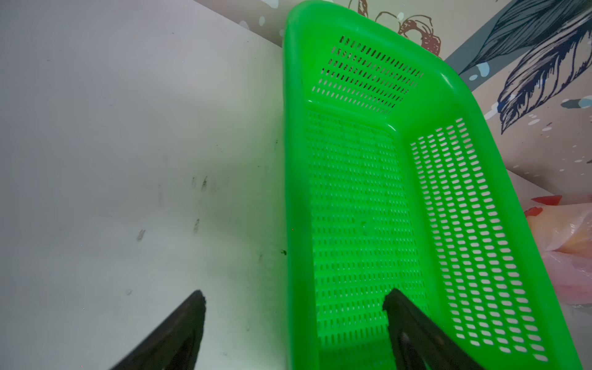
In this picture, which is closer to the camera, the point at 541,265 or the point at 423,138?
the point at 541,265

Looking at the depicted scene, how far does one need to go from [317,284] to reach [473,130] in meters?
0.258

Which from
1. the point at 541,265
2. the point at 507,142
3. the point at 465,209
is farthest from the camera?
the point at 507,142

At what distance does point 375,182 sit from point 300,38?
7.46 inches

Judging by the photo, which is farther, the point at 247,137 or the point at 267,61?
the point at 267,61

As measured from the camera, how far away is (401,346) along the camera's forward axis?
8.2cm

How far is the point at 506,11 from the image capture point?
255mm

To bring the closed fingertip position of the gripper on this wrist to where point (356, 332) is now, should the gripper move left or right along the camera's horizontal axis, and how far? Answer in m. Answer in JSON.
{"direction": "right", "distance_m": 0.062}

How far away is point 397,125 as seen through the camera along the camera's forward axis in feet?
1.091

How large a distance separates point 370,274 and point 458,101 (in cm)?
23.9

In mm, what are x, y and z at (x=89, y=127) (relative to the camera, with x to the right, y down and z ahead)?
(-172, -41, 174)

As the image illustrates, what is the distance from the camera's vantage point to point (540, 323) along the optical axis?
188mm

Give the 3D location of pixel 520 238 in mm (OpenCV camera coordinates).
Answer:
(228, 55, 210)

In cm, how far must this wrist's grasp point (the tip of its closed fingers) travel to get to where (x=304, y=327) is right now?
2.7

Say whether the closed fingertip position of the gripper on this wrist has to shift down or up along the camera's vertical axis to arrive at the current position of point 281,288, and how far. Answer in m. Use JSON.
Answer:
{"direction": "down", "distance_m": 0.044}

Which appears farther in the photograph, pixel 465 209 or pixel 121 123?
pixel 465 209

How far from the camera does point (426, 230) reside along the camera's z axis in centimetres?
28.1

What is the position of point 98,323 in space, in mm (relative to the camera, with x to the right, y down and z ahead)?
(-133, 90, 140)

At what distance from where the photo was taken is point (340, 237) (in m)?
0.233

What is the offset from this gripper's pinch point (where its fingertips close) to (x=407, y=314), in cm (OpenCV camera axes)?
(4.3, -0.4, -1.7)

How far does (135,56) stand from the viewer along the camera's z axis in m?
0.209

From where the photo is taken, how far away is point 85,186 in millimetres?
161

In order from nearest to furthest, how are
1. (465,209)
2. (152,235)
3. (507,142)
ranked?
1. (152,235)
2. (465,209)
3. (507,142)

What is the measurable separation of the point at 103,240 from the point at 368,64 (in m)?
0.313

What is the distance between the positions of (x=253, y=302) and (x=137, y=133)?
17.6 centimetres

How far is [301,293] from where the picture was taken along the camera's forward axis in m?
0.114

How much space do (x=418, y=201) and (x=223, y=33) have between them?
1.109 feet
